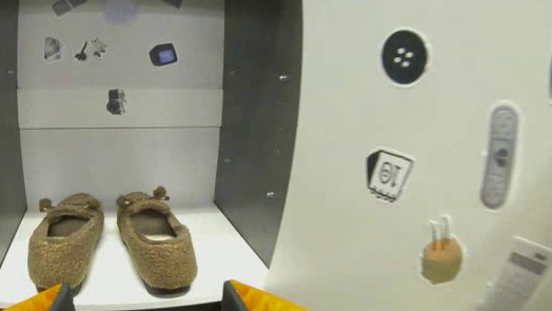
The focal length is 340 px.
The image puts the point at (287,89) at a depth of 37.5 cm.
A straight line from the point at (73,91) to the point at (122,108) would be 8.3 cm long.
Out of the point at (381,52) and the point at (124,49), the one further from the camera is the point at (124,49).
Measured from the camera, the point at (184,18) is 49.8 cm away.
